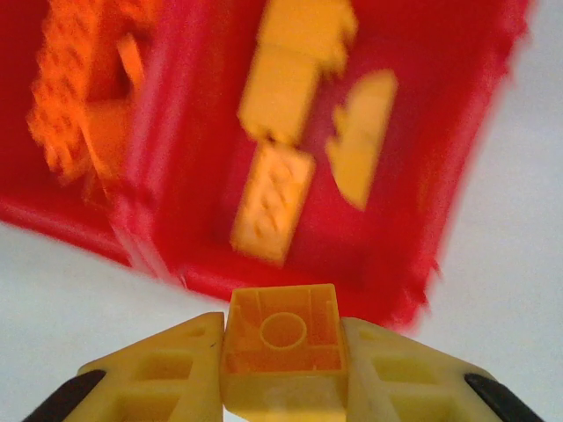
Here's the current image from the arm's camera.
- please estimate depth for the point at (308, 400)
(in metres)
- 0.074 metres
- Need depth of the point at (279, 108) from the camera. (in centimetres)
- 17.1 centimetres
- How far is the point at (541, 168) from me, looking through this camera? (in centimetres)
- 18.6 centimetres
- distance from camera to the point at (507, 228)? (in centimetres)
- 19.2 centimetres
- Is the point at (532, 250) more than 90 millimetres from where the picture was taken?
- Yes
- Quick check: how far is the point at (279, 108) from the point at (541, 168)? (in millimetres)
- 146 millimetres
